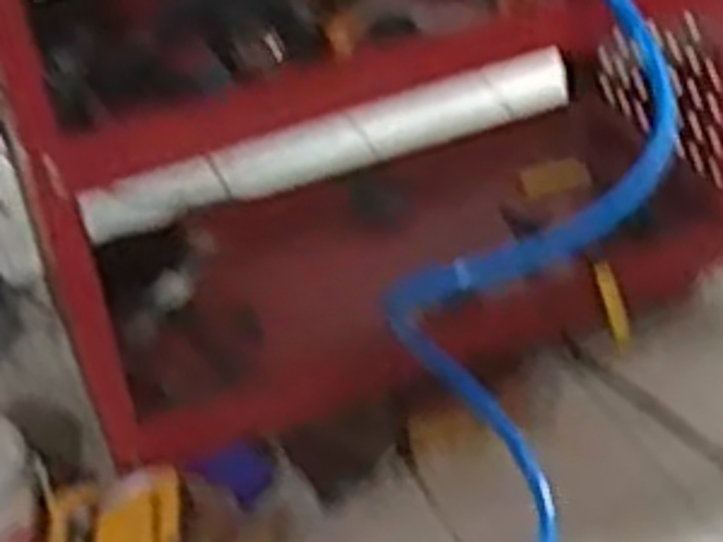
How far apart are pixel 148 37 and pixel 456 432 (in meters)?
0.473

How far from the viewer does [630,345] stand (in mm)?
1465

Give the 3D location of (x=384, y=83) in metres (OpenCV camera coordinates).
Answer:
(0.020, -0.161, 1.276)

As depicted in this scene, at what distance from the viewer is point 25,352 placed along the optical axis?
1.612m

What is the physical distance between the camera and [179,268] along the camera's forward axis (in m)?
1.597

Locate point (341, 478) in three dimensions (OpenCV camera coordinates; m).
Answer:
(-0.018, 0.188, 1.388)

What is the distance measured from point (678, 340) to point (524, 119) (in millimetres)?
323

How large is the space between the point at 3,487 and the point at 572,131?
0.728 metres

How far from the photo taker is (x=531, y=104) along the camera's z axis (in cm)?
162.8

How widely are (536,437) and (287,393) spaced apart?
0.229 m

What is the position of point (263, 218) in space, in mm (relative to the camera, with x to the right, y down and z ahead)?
(-103, -57, 1599)

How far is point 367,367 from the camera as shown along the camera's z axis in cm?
134.6

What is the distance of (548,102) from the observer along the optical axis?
163.2cm

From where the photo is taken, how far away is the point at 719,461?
1324 millimetres

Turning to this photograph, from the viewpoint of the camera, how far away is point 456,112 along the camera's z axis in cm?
161.5

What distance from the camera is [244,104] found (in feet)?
3.980
